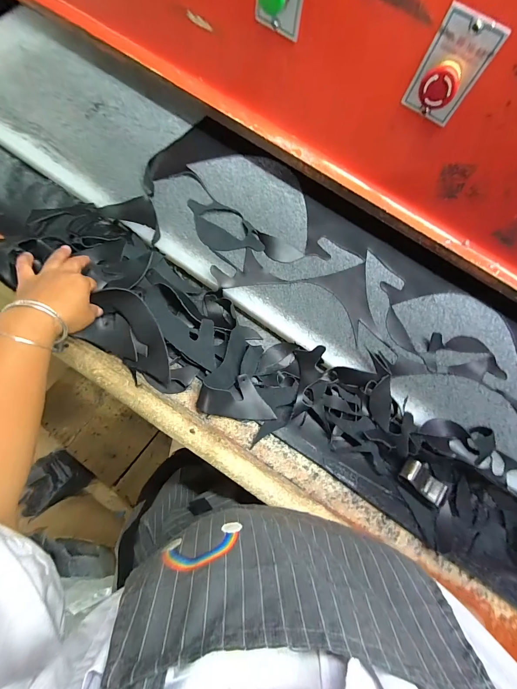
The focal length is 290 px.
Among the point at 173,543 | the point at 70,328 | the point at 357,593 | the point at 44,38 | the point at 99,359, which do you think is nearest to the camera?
the point at 357,593

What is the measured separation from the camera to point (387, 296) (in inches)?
20.00

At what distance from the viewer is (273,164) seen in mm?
555

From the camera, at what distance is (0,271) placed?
17.87 inches

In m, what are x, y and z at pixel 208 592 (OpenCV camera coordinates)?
(-0.032, 0.160, 0.186)

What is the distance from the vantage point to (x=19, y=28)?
1.832 feet

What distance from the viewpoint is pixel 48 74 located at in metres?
0.550

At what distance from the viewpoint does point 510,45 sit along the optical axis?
0.269m

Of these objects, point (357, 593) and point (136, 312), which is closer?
point (357, 593)

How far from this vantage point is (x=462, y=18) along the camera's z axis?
0.271 m

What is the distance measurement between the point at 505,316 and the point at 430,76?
391 millimetres

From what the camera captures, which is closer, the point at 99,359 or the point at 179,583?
the point at 179,583

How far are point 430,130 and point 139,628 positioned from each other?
0.549 meters

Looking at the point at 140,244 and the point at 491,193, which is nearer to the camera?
the point at 491,193

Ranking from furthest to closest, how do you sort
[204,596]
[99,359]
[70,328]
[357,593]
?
[99,359], [70,328], [357,593], [204,596]

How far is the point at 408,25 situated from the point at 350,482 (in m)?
0.563

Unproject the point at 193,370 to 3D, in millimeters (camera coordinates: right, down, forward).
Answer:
(-109, 43, 479)

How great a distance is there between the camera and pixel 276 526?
0.253 meters

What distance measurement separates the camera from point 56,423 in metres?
1.224

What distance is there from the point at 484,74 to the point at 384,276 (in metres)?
0.271

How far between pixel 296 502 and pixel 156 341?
12.67 inches

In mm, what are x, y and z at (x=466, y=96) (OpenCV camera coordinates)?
(227, -271, 315)

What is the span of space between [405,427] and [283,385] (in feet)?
0.647
